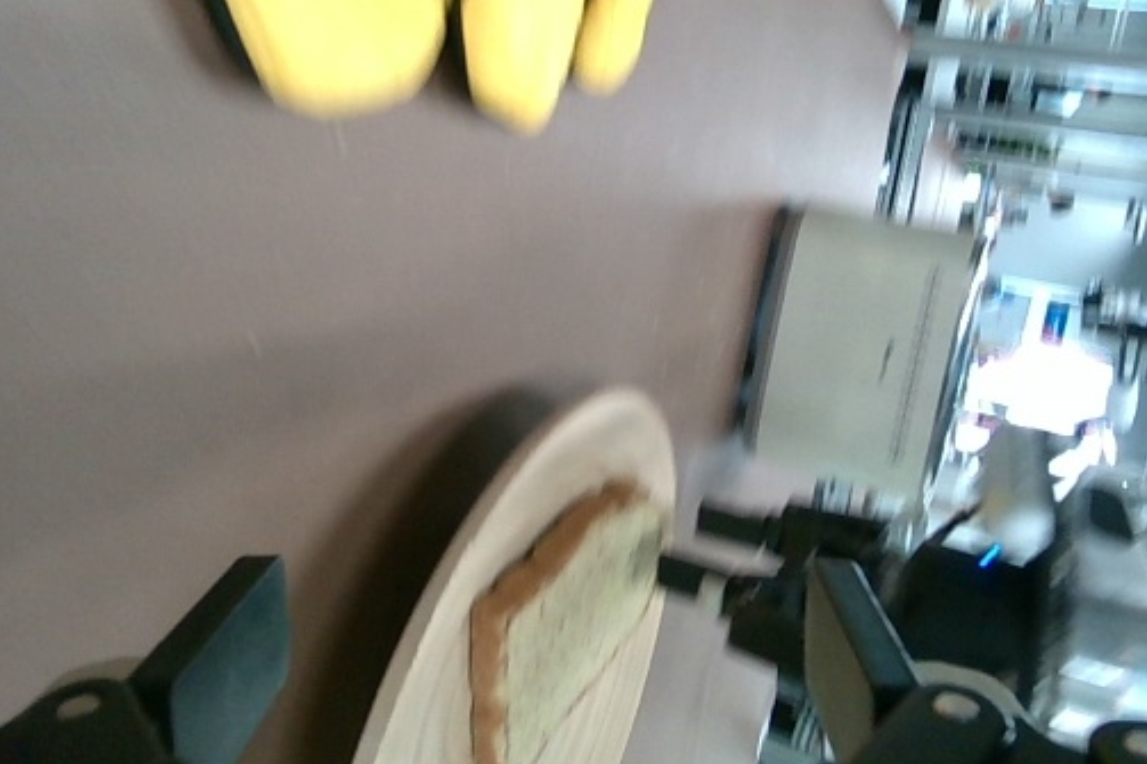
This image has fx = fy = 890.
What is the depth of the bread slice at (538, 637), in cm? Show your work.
True size ~ 13.8 cm
Edge pixels: (472, 728), (645, 493)
Size in pixels = sqrt((645 - 472)**2 + (728 - 493)**2) = 292 px
Distance = focal length * true size / size in pixels = 890 * 13.8 / 292 = 42.1 cm
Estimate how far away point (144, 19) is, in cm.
20.0
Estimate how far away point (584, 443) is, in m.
0.397
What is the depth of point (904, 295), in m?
0.753
